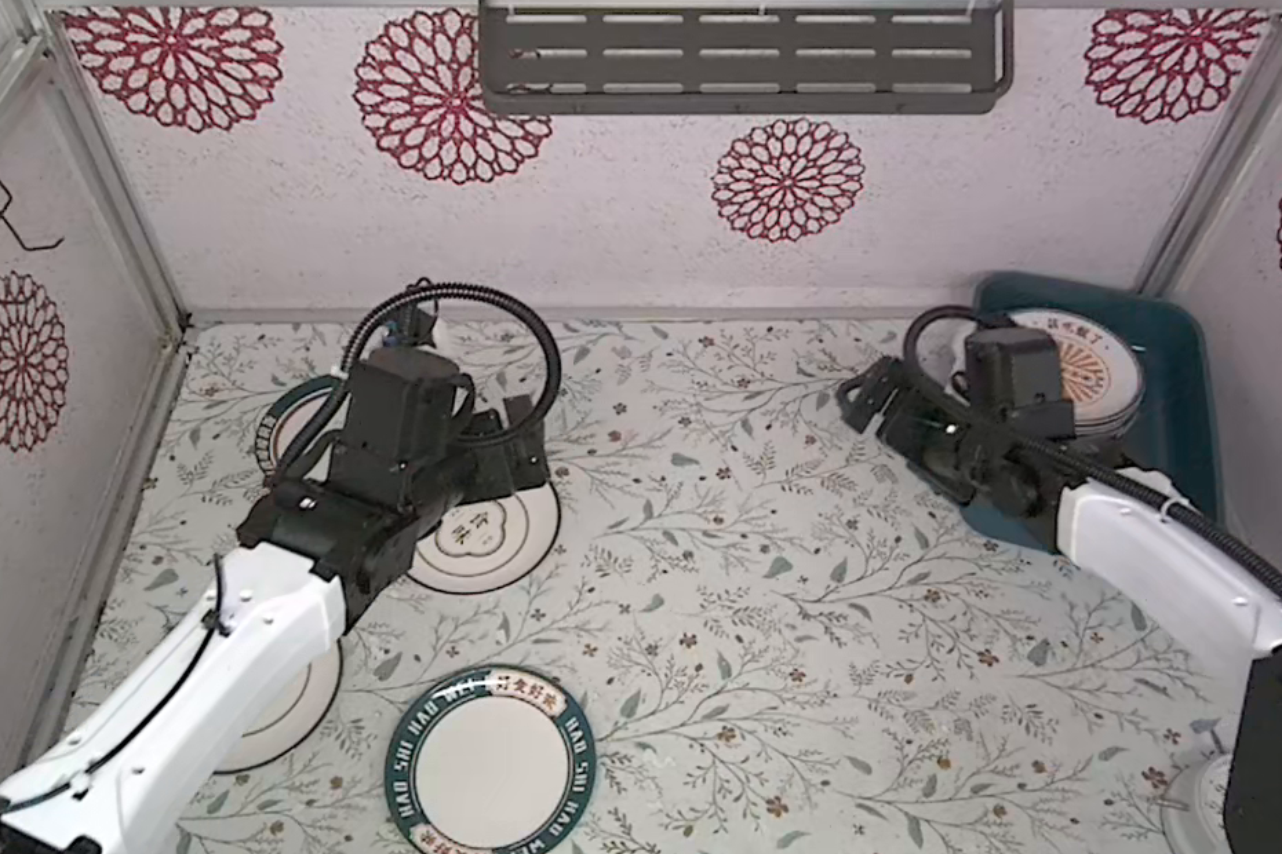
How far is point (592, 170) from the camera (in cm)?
114.9
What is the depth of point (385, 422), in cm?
60.5
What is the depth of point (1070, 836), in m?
0.856
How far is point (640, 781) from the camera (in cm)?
88.2
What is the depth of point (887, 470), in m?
1.103
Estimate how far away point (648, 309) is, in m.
1.288
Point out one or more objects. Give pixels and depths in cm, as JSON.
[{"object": "green rim plate", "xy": [488, 738], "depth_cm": 90.7}]
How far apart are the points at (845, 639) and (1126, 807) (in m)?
0.267
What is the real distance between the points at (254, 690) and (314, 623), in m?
0.047
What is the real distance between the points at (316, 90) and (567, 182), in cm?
28.5
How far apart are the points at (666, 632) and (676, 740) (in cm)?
10.5
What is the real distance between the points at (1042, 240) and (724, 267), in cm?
37.9
